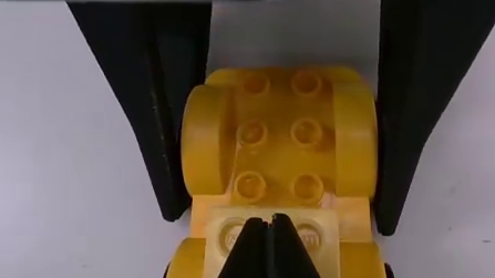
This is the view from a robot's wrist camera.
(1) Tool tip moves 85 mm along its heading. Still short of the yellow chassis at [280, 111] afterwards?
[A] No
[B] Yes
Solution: A
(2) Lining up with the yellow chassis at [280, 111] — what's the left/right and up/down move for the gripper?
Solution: right: 4 mm / up: 12 mm
